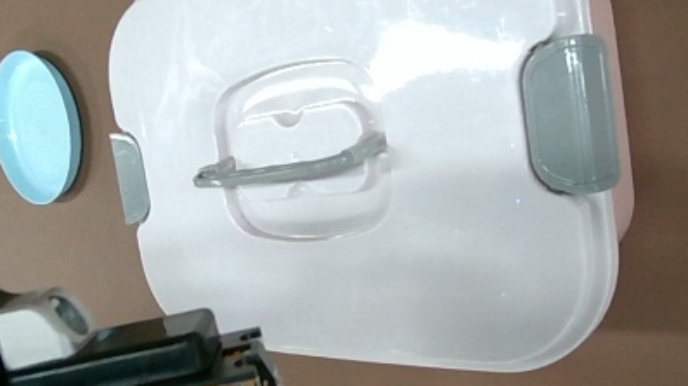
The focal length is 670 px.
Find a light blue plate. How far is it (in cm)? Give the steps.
Position in the image: (35, 115)
Edge pixels: (35, 54), (35, 203)
Size in pixels = 203 - 54 = 149 px
Real size ~ 18.0 cm
Distance = focal length * real size / size in pixels = 670 * 18.0 / 149 = 80.9 cm
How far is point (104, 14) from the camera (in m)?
0.705
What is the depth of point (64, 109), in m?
0.753
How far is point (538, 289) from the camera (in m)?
0.301
